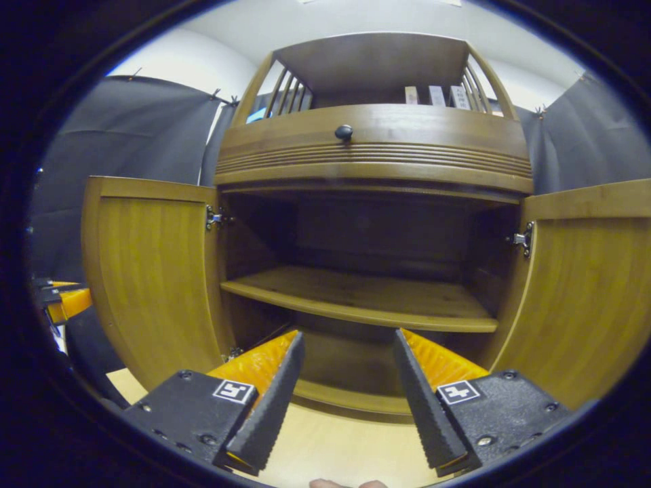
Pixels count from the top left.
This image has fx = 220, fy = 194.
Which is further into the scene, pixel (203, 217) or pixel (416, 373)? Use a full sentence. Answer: Of pixel (203, 217) and pixel (416, 373), the one with the larger depth is pixel (203, 217).
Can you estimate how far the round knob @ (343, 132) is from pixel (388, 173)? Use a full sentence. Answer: The vector from pixel (388, 173) to the round knob @ (343, 132) has a length of 9.5 cm.
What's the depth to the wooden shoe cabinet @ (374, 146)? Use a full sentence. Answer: From the viewpoint of this photo, the wooden shoe cabinet @ (374, 146) is 27.0 cm away.
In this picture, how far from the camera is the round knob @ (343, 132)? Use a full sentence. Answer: From the look of it, the round knob @ (343, 132) is 27.0 cm from the camera.
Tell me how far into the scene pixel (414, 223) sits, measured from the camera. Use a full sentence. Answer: Pixel (414, 223) appears at a camera distance of 55.7 cm.
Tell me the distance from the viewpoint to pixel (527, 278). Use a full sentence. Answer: From the lens, pixel (527, 278) is about 18.6 cm away.
